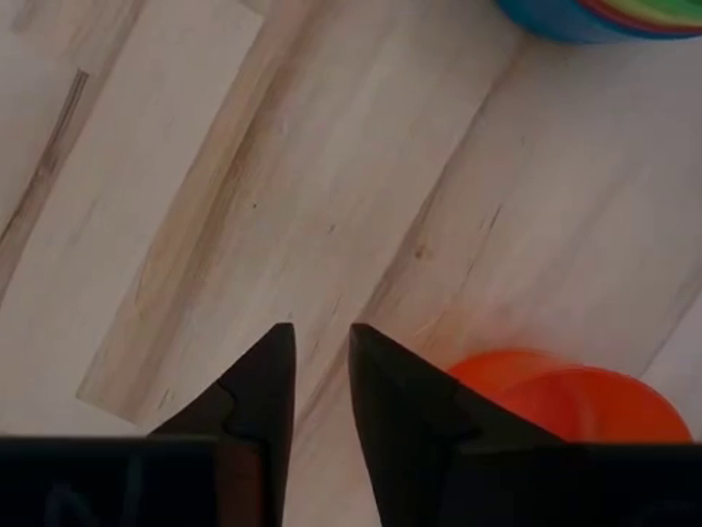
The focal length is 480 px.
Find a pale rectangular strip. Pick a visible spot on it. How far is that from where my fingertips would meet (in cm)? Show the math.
Where the fingertips would meet: pixel (326, 350), depth ≈ 11.0 cm
Pale rectangular strip: pixel (160, 100), depth ≈ 18.2 cm
Ahead = object depth - fingertip depth = 18.2 - 11.0 = 7.2 cm
Right of the fingertips ≈ -5.7 cm
Down from the fingertips ≈ -8.4 cm
Straight-line distance = sqrt(ahead^2 + right^2 + down^2) = sqrt(7.2^2 + (-5.7)^2 + (-8.4)^2) = 12.4 cm
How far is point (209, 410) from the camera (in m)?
0.066
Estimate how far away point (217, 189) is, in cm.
19.1
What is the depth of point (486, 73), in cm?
19.1
